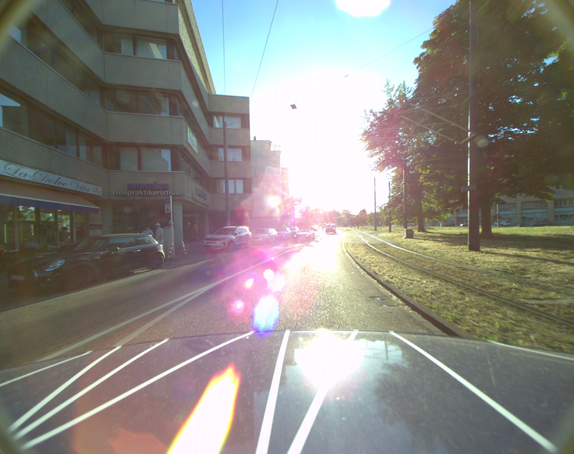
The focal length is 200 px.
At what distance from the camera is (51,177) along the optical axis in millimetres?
9592

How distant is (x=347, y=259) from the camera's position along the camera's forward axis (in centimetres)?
1012

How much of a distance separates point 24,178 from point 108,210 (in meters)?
6.00

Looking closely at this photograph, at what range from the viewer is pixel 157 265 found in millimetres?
7991

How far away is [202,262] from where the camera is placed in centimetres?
1011

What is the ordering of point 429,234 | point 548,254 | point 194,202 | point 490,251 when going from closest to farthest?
point 548,254
point 490,251
point 194,202
point 429,234

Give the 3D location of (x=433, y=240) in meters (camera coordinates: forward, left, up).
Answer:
(14.72, -10.59, -0.83)

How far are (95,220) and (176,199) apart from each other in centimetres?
539

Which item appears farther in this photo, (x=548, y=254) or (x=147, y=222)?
(x=147, y=222)

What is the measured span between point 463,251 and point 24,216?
23688mm

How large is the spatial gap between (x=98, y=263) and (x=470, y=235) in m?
14.1

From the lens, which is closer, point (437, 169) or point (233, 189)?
point (437, 169)

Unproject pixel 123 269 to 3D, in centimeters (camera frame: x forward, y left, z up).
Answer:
(672, 549, -133)

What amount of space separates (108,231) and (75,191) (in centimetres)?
255

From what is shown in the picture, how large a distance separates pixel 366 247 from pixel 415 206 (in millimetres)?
10336

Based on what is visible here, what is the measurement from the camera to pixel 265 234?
1849 cm

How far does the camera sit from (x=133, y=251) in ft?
22.8

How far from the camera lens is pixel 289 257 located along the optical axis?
36.4 feet

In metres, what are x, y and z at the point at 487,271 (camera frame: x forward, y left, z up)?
(6.79, -6.73, -1.40)

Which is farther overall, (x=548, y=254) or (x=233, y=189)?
(x=233, y=189)

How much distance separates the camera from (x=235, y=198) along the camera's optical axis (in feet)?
79.3

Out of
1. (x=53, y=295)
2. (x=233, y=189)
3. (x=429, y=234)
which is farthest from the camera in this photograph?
(x=233, y=189)

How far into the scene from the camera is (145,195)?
13935mm
